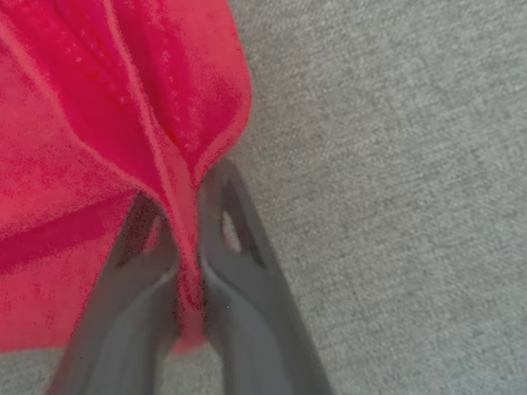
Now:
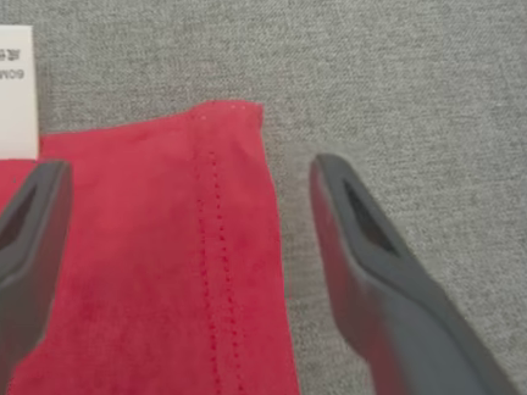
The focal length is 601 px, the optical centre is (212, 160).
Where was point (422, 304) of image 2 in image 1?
on the gripper
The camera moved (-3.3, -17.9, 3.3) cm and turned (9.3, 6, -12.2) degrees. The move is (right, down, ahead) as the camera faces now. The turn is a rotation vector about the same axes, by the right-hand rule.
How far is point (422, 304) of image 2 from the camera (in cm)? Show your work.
In image 1: it moves with the camera, so can't triangulate
Depth: about 7.6 cm
